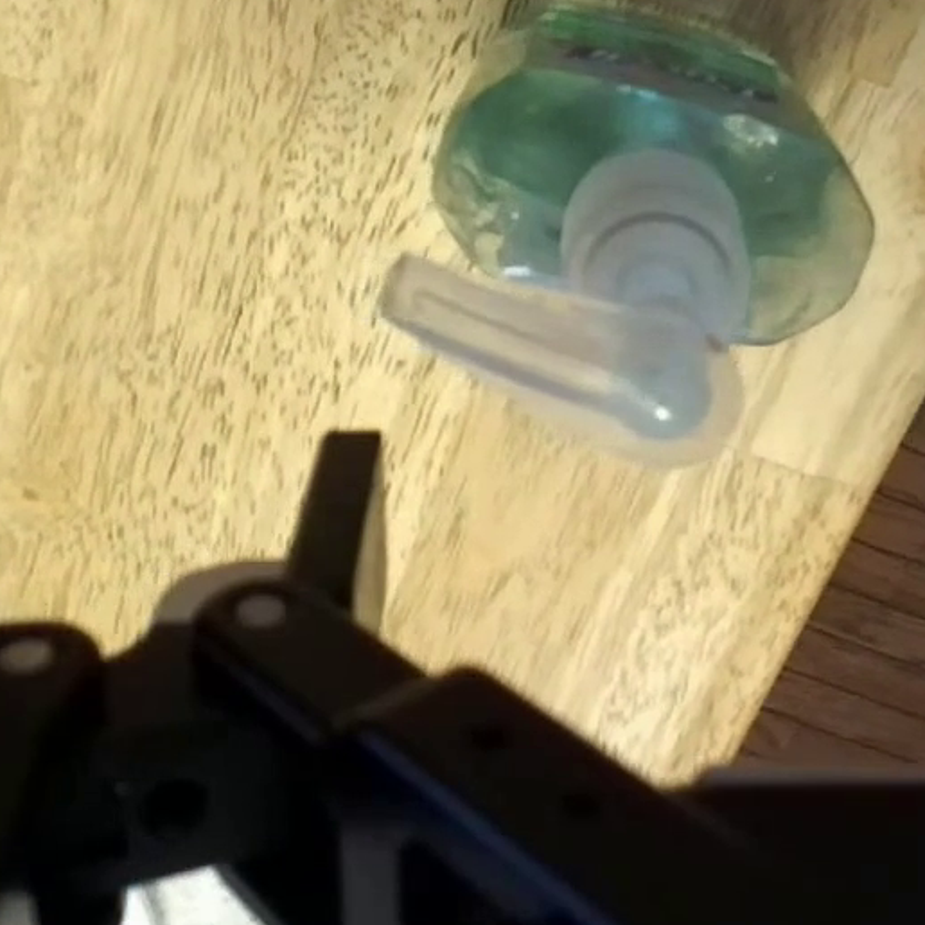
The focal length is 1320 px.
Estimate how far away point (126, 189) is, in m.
0.327
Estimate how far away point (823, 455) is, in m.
0.339
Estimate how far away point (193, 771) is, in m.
0.114
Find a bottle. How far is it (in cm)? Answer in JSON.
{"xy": [642, 180], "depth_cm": 18.9}
